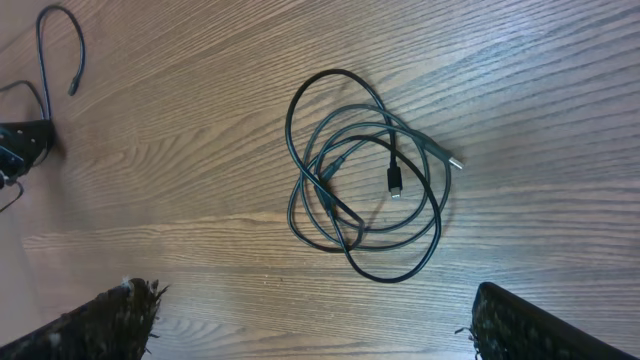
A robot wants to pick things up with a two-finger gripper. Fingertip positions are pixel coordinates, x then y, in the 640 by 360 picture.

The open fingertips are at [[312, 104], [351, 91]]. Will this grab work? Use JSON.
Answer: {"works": false, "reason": "misses"}

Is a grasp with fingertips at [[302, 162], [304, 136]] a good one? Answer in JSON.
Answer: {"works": false, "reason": "finger_hits_object"}

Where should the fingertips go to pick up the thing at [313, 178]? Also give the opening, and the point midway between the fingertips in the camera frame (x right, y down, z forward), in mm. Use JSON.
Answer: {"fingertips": [[286, 163], [336, 159]], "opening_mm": 61, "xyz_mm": [-7, -18, 352]}

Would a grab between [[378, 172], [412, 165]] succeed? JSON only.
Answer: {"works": true}

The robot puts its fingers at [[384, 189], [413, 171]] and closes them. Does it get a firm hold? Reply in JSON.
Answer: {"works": true}

